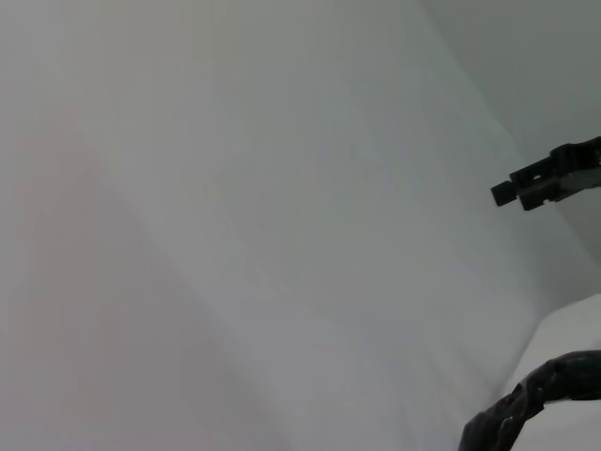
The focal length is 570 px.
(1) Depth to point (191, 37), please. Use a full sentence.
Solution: From where the picture was taken, point (191, 37) is about 54.6 centimeters away.
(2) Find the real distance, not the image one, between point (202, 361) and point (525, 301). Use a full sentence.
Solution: Measured in 3D, the distance from point (202, 361) to point (525, 301) is 57.6 centimeters.
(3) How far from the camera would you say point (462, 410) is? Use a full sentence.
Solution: Looking through the camera, point (462, 410) is about 62.6 centimeters away.
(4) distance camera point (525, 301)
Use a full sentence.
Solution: The estimated depth of point (525, 301) from the camera is 82.4 centimeters.
